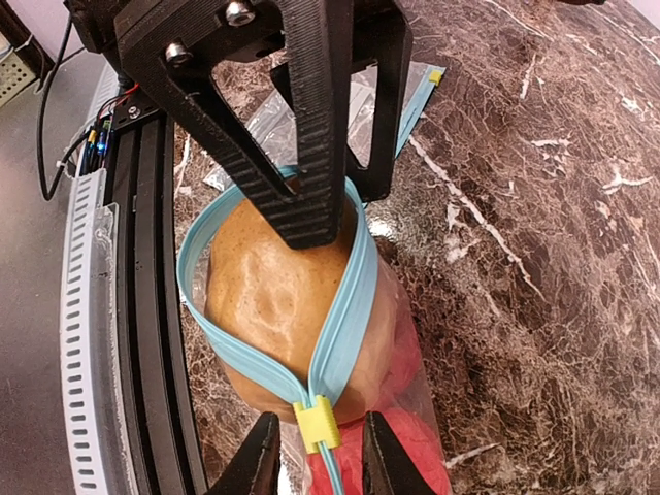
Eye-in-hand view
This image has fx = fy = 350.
(1) How far does the camera sit from point column 139, row 130? Give it in cm. Number only.
Solution: 32.7
(2) What's farther from the viewpoint: point column 474, row 185 or point column 589, row 448?
Solution: point column 474, row 185
(3) Please tell me the depth of point column 233, row 322 as seen from the camera. Give it in cm. Number only.
Solution: 10.2
